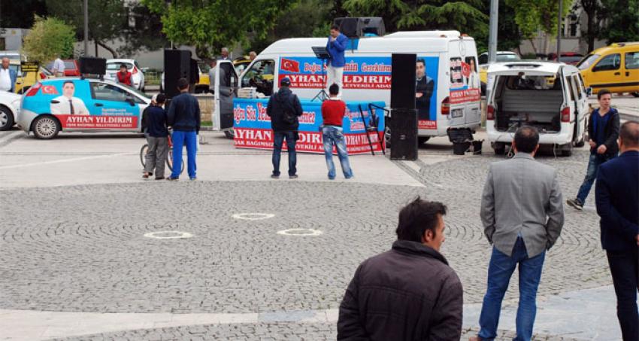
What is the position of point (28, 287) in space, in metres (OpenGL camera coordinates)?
(-2.63, -1.05, -8.53)

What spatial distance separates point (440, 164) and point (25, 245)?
31.4 feet

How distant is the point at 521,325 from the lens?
6.49 m

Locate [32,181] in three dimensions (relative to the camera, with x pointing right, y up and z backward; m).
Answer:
(-4.72, -0.17, -15.53)

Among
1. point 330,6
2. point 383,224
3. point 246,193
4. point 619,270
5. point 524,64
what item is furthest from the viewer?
point 330,6

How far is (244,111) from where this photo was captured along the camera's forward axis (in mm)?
20984

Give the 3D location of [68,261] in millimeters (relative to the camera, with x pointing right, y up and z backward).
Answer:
(-2554, -924, -9586)

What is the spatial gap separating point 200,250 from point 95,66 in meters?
15.0

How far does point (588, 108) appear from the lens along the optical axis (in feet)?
70.7

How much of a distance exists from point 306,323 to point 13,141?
16.7m

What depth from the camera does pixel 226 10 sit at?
1277 inches

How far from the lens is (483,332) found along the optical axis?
21.7 ft

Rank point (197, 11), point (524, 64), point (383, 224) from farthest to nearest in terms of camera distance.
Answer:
point (197, 11)
point (524, 64)
point (383, 224)

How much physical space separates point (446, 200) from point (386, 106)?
269 inches

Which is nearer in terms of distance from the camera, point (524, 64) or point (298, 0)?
point (524, 64)

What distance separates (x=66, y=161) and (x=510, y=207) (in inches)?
529

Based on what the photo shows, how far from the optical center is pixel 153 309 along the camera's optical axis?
7.74 metres

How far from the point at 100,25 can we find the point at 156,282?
1953 inches

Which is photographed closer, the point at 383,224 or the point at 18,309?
the point at 18,309

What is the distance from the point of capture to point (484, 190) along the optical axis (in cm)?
662

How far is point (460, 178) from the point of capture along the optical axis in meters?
16.3

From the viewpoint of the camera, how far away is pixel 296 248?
10.3 m

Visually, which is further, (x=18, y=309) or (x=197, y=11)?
(x=197, y=11)
